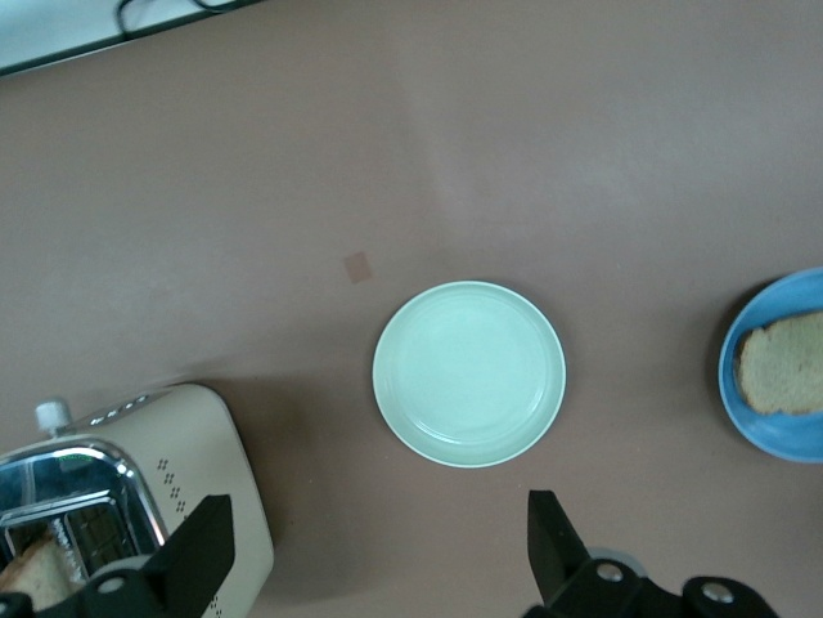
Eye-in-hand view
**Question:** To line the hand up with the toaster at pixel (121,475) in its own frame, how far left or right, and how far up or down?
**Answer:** 0.218m left, 0.082m down

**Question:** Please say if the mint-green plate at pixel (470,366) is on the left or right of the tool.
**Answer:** right

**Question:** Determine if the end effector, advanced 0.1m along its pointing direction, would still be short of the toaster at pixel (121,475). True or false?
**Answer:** true

